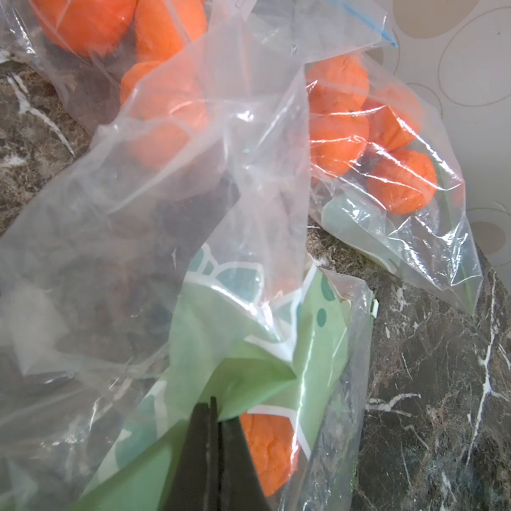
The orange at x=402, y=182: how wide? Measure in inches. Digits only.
2.3
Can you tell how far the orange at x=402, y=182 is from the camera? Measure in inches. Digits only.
10.3
